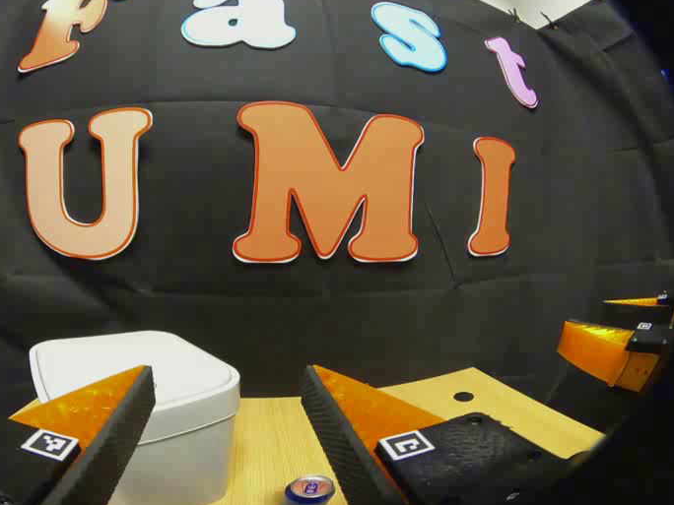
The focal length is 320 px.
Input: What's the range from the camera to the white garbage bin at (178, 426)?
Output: 226 millimeters
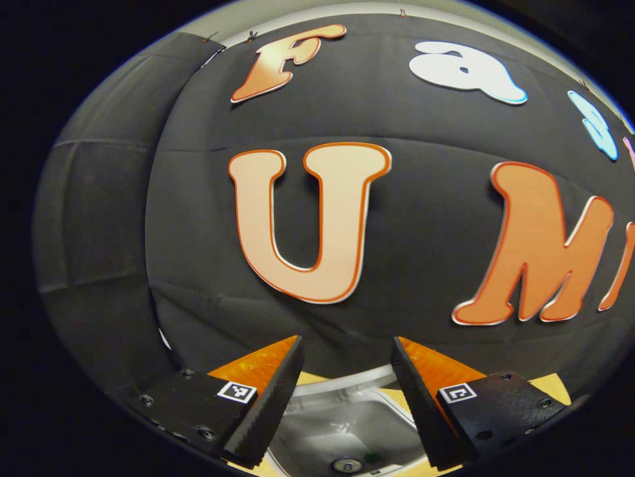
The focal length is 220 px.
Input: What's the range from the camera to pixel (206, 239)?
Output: 466 millimeters
